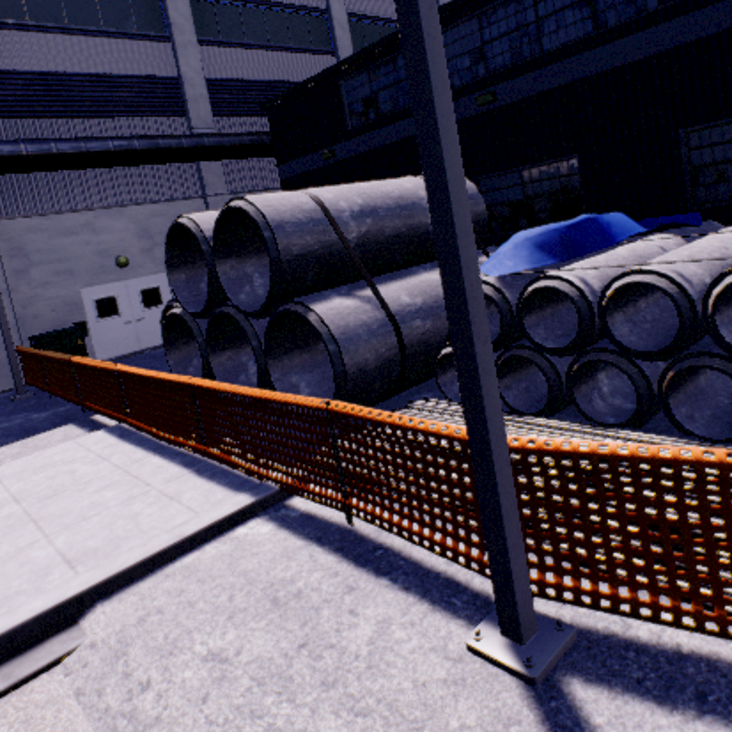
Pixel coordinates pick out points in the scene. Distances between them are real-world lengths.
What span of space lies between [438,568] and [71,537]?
4.05 meters

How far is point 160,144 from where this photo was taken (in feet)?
58.5

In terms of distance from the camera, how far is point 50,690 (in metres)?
4.59

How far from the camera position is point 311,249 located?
29.3 ft

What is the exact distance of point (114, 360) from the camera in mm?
18792

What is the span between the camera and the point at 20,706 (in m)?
4.49

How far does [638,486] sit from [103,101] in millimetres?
20161

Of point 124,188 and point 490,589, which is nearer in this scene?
point 490,589

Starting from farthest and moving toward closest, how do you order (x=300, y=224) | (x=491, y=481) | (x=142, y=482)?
(x=300, y=224) → (x=142, y=482) → (x=491, y=481)

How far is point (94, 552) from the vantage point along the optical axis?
5.98 m

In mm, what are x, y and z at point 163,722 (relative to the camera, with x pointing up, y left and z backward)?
(-2263, 1317, -3995)

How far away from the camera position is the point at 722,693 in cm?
347

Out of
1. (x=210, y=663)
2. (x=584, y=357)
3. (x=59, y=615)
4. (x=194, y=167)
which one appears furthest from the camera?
(x=194, y=167)

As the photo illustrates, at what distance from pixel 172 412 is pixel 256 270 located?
125 inches

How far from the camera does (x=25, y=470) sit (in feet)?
29.2

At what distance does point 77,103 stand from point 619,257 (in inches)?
693

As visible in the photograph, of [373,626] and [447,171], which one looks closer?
[447,171]

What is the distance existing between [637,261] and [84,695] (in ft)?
25.5

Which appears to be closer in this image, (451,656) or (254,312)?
(451,656)

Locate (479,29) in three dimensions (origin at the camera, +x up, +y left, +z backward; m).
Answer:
(8.02, -2.70, -12.57)

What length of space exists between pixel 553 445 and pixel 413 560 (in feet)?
6.19

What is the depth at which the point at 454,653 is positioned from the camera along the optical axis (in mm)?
4081

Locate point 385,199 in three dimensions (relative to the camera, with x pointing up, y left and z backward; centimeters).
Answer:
(314, -36, -1021)
